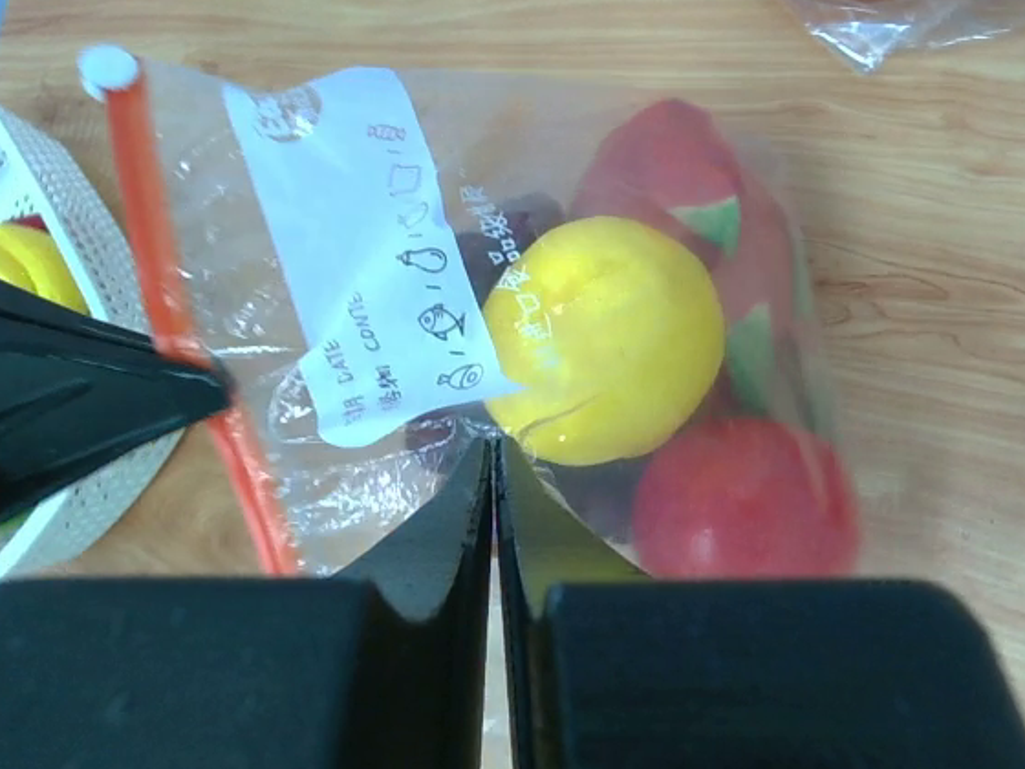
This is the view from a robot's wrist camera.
the white label est. width: 4.8 cm.
the yellow fruit at (x=606, y=315) distance from lens: 18.9 cm.
the yellow fruit at (x=606, y=315) measured width: 6.4 cm.
